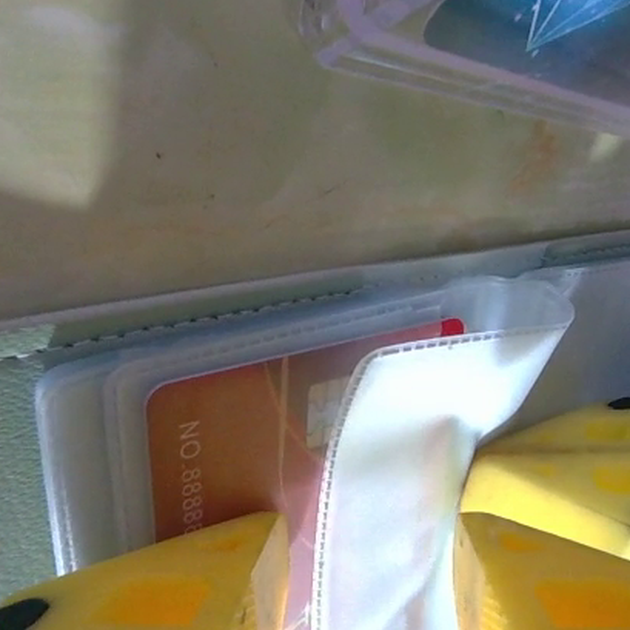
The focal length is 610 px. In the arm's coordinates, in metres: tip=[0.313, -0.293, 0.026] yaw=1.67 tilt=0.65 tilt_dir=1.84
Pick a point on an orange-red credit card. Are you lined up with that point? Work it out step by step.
Orange-red credit card: pixel (236, 438)
Going straight down, the gripper lands at: (345, 482)
Offset right in the image ≈ -0.018 m
Offset up in the image ≈ 0.015 m
Image right, in the arm's axes = (cos(yaw), sin(yaw)) = (cos(1.67), sin(1.67)) = (-0.099, 0.995)
Image up, in the arm's axes = (-sin(yaw), cos(yaw)) = (-0.995, -0.099)
Move = offset right × image right + offset up × image up = -0.018 × (-0.099, 0.995) + 0.015 × (-0.995, -0.099) = (-0.013, -0.019) m
Target = tip + move = (0.313, -0.293) + (-0.013, -0.019) = (0.300, -0.312) m
Length of the move = √((-0.013)² + (-0.019)²) = 0.023 m
Lined up (within 0.02 m)? 0.023 ≥ 0.02, so no
